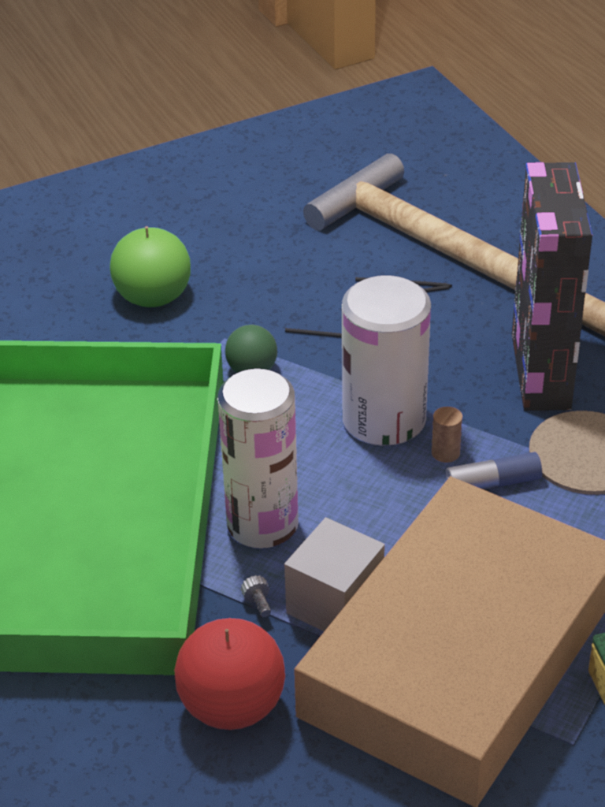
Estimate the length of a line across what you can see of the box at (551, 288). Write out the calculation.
Physical size ≈ 19.5 cm
Edge pixels: (541, 410), (562, 162)
Size in pixels = √((562 − 541)² + (410 − 162)²) = 249 px
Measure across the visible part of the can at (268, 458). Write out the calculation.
Physical size ≈ 5.2 cm
Edge pixels: (222, 460), (296, 458)
Size in pixels = √((296 − 222)² + (460 − 458)²) = 74 px
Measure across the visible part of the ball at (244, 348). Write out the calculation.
Physical size ≈ 4.2 cm
Edge pixels: (224, 350), (276, 345)
Size in pixels = √((276 − 224)² + (350 − 345)²) = 52 px
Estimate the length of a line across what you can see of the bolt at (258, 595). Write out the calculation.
Physical size ≈ 3.0 cm
Edge pixels: (249, 578), (268, 615)
Size in pixels = √((268 − 249)² + (615 − 578)²) = 42 px
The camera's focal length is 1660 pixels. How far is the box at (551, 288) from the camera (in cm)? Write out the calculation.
Depth = focal length × physical size ÷ size in pixels = 1660 × 19.5 ÷ 249 = 130.0 cm
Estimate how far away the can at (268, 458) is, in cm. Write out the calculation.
Depth = focal length × physical size ÷ size in pixels = 1660 × 5.2 ÷ 74 = 116.6 cm
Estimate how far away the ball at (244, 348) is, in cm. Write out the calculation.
Depth = focal length × physical size ÷ size in pixels = 1660 × 4.2 ÷ 52 = 134.1 cm
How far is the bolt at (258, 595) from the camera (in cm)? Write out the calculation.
Depth = focal length × physical size ÷ size in pixels = 1660 × 3.0 ÷ 42 = 118.6 cm
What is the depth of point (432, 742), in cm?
102.5
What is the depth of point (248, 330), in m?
1.331
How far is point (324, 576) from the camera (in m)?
1.121
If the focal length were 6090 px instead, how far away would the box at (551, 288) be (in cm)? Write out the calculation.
Depth = focal length × physical size ÷ size in pixels = 6090 × 19.5 ÷ 249 = 476.9 cm
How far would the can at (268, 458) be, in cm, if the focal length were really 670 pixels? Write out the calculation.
Depth = focal length × physical size ÷ size in pixels = 670 × 5.2 ÷ 74 = 47.1 cm
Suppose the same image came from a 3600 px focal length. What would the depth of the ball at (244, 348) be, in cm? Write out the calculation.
Depth = focal length × physical size ÷ size in pixels = 3600 × 4.2 ÷ 52 = 290.8 cm
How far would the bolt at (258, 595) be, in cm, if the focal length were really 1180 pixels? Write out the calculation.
Depth = focal length × physical size ÷ size in pixels = 1180 × 3.0 ÷ 42 = 84.3 cm
